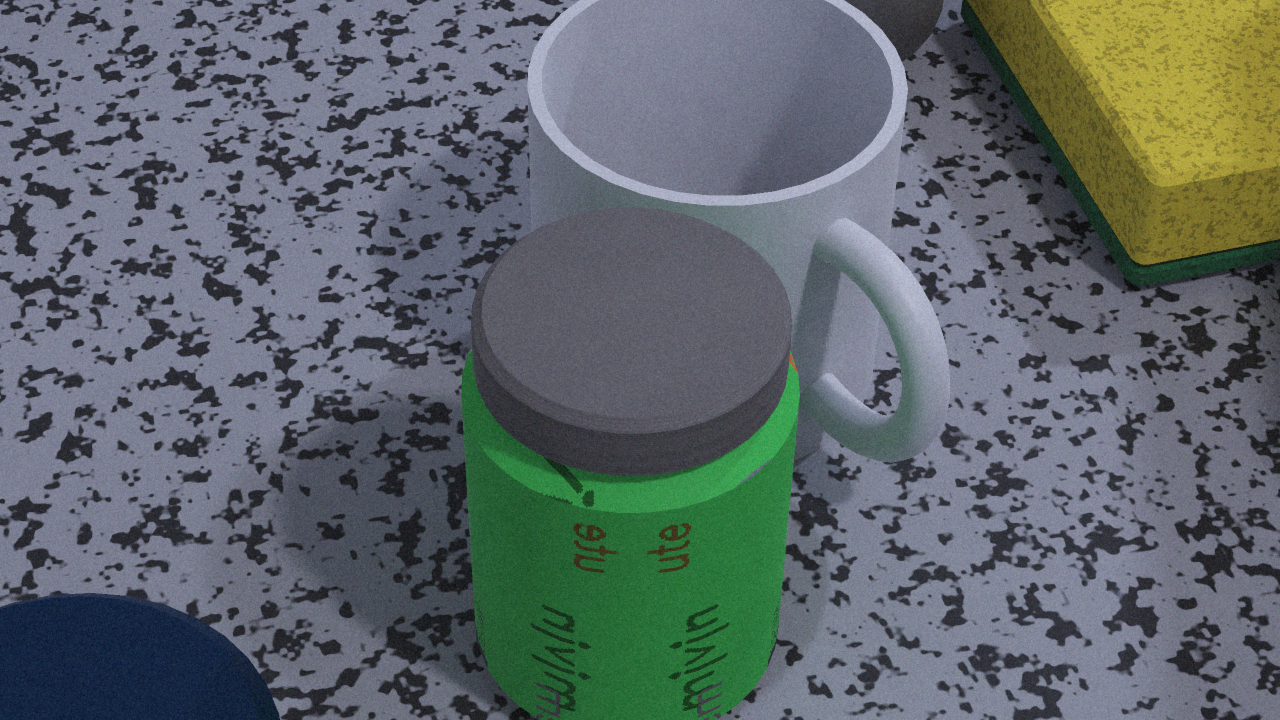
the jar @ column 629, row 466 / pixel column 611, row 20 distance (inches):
5.6
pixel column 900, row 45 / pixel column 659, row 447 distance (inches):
9.0
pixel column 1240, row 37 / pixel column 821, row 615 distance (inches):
7.5
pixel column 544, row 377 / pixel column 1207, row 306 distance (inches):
8.6
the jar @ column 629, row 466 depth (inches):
15.6
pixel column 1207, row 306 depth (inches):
21.7
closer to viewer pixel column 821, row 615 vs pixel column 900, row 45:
pixel column 821, row 615
